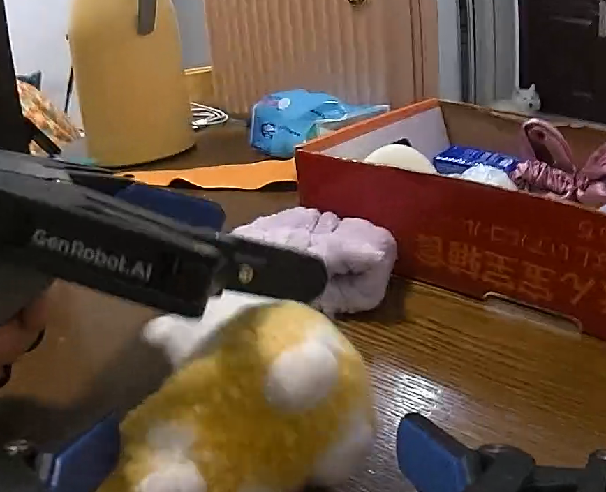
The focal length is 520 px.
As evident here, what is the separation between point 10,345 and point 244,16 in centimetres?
60.6

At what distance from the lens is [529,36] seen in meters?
4.15

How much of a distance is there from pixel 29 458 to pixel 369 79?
57.6cm

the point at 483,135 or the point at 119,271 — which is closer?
the point at 119,271

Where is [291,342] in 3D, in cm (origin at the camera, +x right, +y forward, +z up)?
(-0.3, 14.6, -2.7)

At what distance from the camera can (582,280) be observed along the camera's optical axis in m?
0.24

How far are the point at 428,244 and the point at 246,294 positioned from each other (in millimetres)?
151

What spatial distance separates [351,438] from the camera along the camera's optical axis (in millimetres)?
145

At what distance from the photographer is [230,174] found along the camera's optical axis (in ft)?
1.71

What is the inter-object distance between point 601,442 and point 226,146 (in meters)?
0.55

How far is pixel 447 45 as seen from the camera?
127.54 inches

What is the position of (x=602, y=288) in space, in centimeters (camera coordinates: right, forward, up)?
(15.4, 23.4, -1.8)

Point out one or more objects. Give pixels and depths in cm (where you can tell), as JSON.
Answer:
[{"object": "yellow jug", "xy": [121, 74], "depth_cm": 55.5}, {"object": "yellow-and-white plush", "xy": [253, 409], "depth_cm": 13.9}, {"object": "lilac roll", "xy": [330, 248]}]

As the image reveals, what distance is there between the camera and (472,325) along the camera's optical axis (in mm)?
268

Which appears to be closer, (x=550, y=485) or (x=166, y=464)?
(x=550, y=485)

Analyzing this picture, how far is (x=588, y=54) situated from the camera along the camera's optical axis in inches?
152.94

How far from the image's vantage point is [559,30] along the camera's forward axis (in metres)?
3.96
